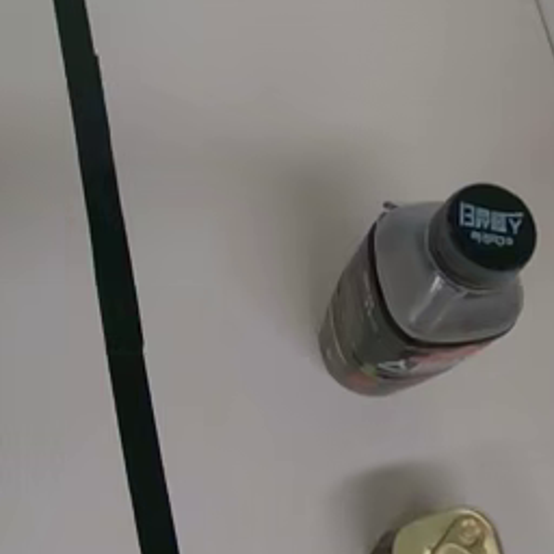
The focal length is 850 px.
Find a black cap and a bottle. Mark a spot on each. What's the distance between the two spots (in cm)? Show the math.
Black cap: pixel (483, 228), depth ≈ 33.0 cm
Bottle: pixel (431, 293), depth ≈ 34.8 cm
Difference in the image plane ≈ 3.1 cm
Depth difference = 34.8 − 33.0 = 1.8 cm
Straight-line distance = √(difference in the image plane² + depth difference²) = √(3.1² + 1.8²) = 3.6 cm
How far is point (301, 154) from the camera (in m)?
0.507
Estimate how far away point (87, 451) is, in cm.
42.4
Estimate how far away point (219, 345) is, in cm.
45.8
